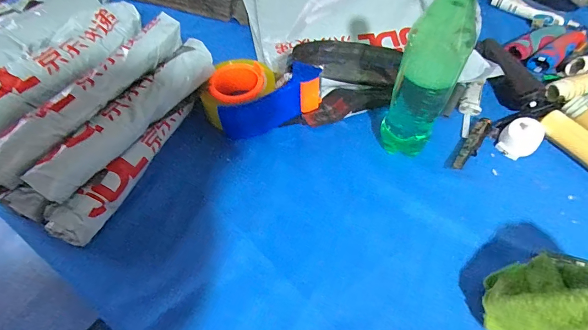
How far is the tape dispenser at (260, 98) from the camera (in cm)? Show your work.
Edges: (199, 97), (321, 101)
True size ~ 17.0 cm
Size in the image = sqrt((321 - 199)**2 + (101 - 97)**2) = 122 px
Focal length ~ 350 px
Distance from the camera = focal length * true size / size in the image = 350 * 17.0 / 122 = 48.8 cm
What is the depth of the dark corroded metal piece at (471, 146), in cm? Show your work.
Edges: (487, 118), (456, 169)
True size ~ 7.8 cm
Size in the image = sqrt((487 - 456)**2 + (169 - 118)**2) = 60 px
Distance from the camera = focal length * true size / size in the image = 350 * 7.8 / 60 = 45.5 cm
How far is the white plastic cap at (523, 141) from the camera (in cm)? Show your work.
Edges: (535, 119), (506, 156)
True size ~ 6.3 cm
Size in the image = sqrt((535 - 506)**2 + (156 - 119)**2) = 47 px
Distance from the camera = focal length * true size / size in the image = 350 * 6.3 / 47 = 46.9 cm
